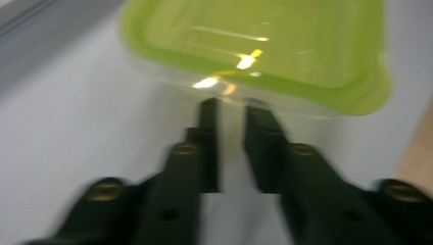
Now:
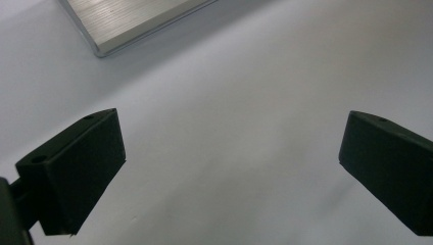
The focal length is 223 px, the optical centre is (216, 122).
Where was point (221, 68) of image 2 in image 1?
[104, 81]
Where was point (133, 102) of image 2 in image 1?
out of view
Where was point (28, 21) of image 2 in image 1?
out of view
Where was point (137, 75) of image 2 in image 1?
out of view
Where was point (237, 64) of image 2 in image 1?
[126, 73]
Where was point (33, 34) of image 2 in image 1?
out of view
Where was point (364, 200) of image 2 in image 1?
[273, 235]
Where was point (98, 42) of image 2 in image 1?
out of view
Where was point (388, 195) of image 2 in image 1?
on the gripper
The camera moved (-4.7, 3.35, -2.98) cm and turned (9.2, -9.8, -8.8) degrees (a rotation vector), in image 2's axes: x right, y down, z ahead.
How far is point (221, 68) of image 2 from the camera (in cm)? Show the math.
Same point in image 1: (104, 81)
Lens distortion: small
Without the rotation = (104, 81) rotated by (-9.2, 9.8, 8.8) degrees = (154, 106)
Parallax in x = 154 - 221 = -67 px
Pixels from centre = 154 - 216 = -62 px
Depth = (focal length · move right - pixels from centre · move ahead) / parallax = (223 · (-4.7) - (-62) · (-2.98)) / (-67) = (-1048.1 - 184.76) / (-67) = -1232.86 / (-67) = 18.4 cm
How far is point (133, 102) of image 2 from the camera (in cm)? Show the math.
Same point in image 1: out of view, so can't triangulate
Depth ≈ 17.1 cm
